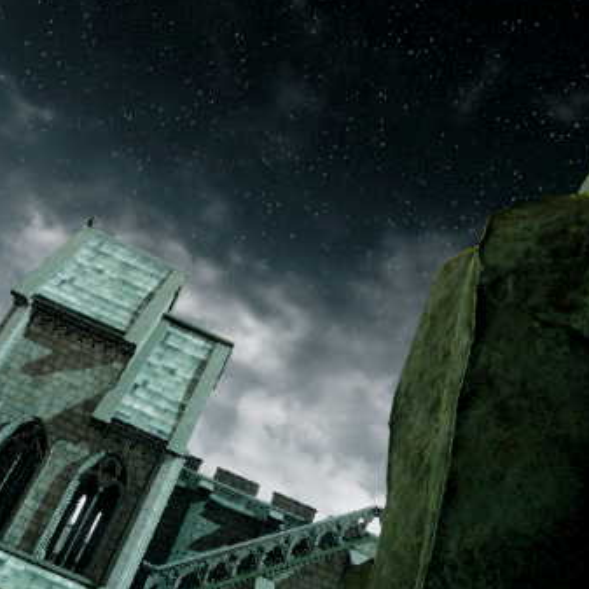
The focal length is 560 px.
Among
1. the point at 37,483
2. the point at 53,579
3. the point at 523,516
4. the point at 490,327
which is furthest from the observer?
the point at 37,483

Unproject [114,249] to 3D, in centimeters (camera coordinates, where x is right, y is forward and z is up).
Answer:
(-870, 2655, 210)

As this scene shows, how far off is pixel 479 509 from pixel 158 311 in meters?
21.8

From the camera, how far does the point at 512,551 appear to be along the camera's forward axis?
10.5 ft

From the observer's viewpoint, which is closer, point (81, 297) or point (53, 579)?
point (53, 579)

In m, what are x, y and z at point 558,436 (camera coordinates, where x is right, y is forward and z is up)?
(1.60, 3.47, -0.88)

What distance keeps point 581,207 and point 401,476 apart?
9.80 ft

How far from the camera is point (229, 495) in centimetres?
2377

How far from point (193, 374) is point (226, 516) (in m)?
6.28

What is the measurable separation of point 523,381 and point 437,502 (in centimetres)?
97

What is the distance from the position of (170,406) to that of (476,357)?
19.8m

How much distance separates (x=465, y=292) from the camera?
4722 mm

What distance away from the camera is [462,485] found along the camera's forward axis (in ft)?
11.7

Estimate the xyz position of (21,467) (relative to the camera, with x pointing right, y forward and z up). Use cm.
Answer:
(-1309, 2559, -834)

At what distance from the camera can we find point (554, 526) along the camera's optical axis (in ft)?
10.5

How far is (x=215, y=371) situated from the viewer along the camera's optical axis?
24.6 meters

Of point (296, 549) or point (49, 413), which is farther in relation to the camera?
point (296, 549)

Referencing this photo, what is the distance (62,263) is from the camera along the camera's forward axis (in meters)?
24.1

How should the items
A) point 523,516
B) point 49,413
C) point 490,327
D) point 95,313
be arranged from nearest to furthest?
point 523,516, point 490,327, point 49,413, point 95,313

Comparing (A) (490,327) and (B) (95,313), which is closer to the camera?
(A) (490,327)

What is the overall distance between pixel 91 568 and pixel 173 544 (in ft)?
14.4

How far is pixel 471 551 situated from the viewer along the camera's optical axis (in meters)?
3.30

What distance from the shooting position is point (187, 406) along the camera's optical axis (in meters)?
22.5
